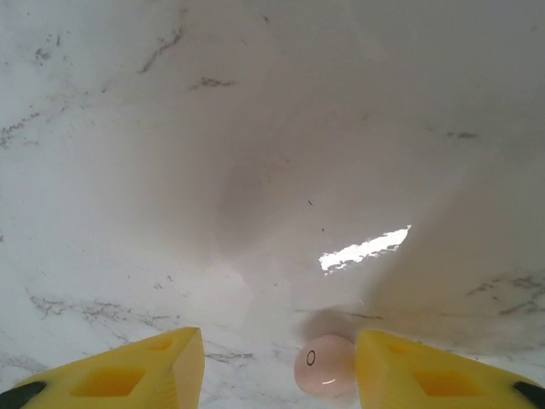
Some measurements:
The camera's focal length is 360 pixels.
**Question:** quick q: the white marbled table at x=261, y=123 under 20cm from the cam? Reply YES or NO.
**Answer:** YES

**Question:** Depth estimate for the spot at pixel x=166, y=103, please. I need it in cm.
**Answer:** I'd estimate 8.6cm.

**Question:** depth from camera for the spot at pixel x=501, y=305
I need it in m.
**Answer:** 0.078m from the camera.

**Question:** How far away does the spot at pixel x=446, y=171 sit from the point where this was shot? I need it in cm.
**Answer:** It's 6.8cm away.

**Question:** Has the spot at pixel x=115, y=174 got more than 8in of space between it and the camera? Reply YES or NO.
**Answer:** NO

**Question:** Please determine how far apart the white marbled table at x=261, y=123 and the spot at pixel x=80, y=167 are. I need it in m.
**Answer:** Estimated: 0.066m.

